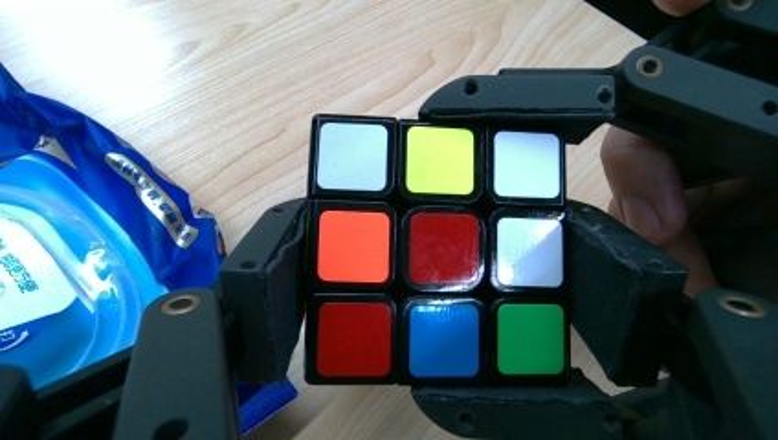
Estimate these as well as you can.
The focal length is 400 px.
Measured across, the cube comes to 1.6 cm.
